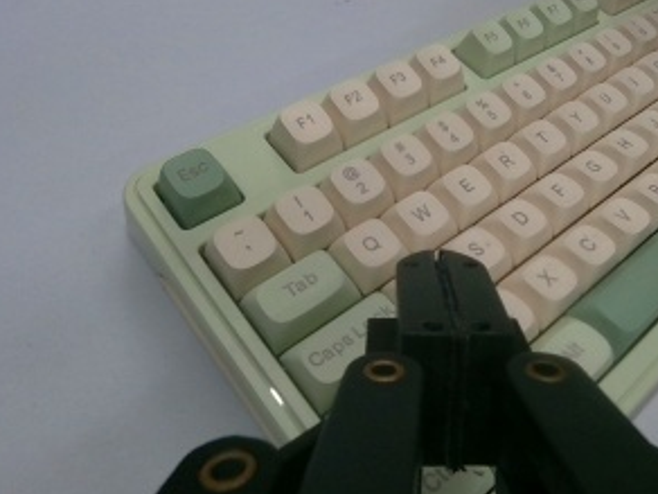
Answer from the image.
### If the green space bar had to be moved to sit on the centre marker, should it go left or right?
Left.

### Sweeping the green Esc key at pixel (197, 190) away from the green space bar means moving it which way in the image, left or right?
Left.

